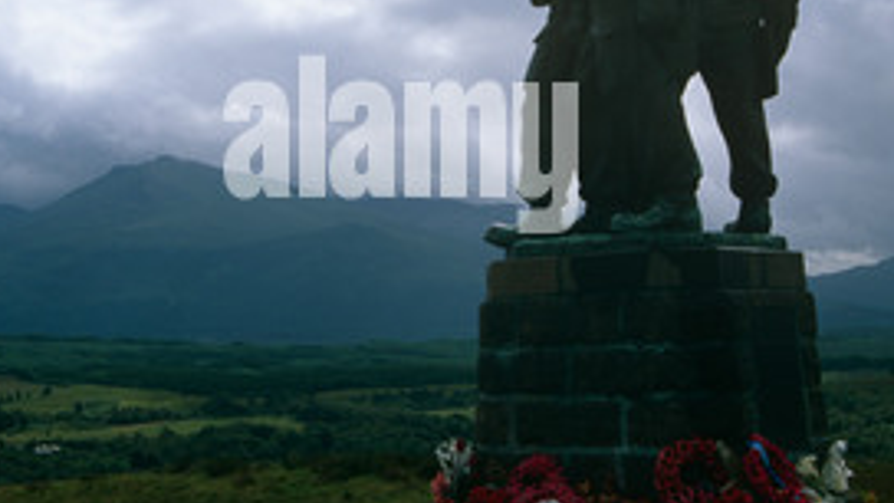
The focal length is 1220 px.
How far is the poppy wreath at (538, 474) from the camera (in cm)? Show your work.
Edge pixels: (509, 478), (564, 471)
Real size ~ 29.4 cm
Size in the image = sqrt((564 - 509)**2 + (478 - 471)**2) = 55 px
Distance = focal length * real size / size in the image = 1220 * 29.4 / 55 = 652.1 cm
